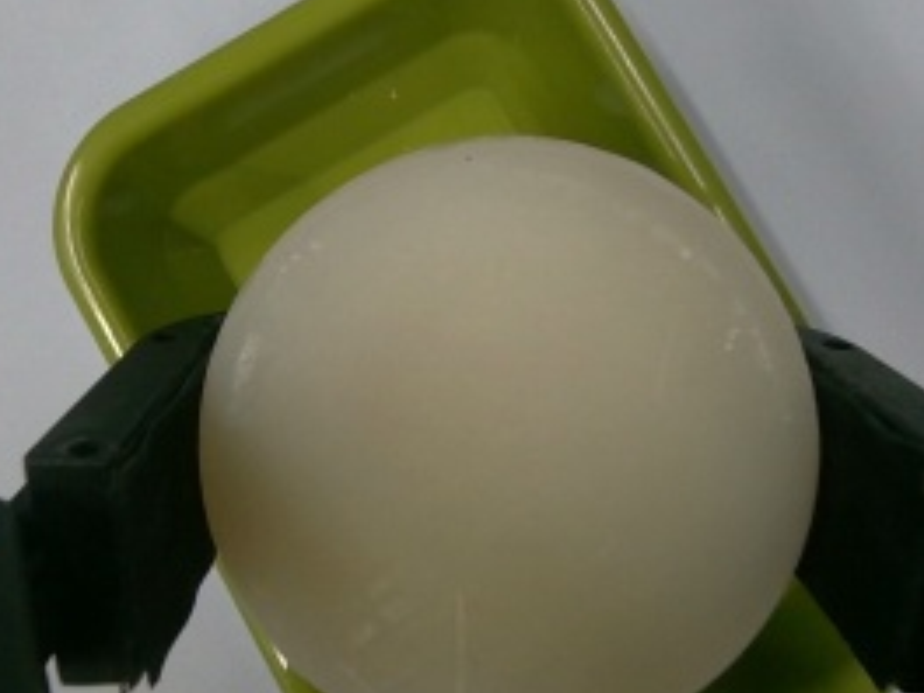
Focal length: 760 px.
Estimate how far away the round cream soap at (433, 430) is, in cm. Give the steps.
Real size ≈ 6.1 cm
Edge pixels: (201, 430), (813, 430)
Apparent size = 813 − 201 = 612 px
Distance from the camera = focal length × real size ÷ apparent size = 760 × 6.1 ÷ 612 = 7.6 cm
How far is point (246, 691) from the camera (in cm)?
14.2
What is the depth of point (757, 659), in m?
0.114
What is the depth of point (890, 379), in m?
0.078
